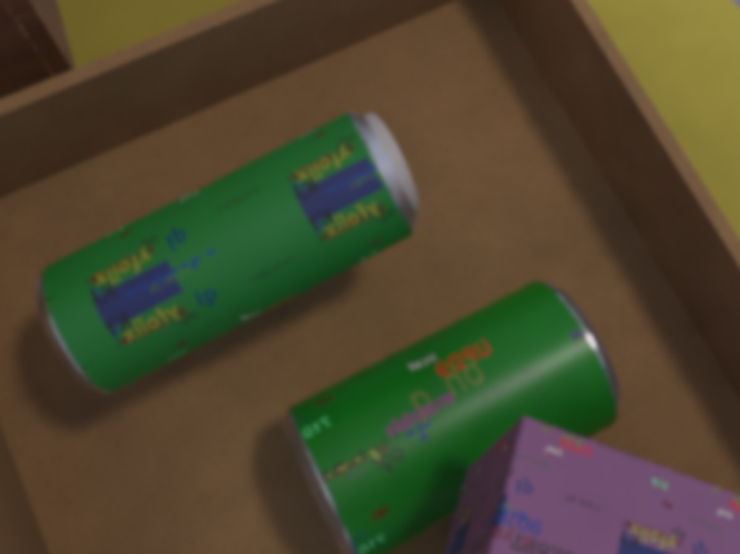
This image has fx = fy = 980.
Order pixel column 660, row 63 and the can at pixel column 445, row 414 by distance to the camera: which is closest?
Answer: the can at pixel column 445, row 414
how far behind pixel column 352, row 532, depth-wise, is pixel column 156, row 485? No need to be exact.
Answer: 61 mm
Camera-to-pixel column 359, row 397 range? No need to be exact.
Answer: 379 mm
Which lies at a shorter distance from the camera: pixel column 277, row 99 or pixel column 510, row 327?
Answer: pixel column 510, row 327
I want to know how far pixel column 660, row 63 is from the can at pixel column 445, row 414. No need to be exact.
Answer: 225 mm
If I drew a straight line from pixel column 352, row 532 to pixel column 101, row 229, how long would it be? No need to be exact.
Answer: 182 mm
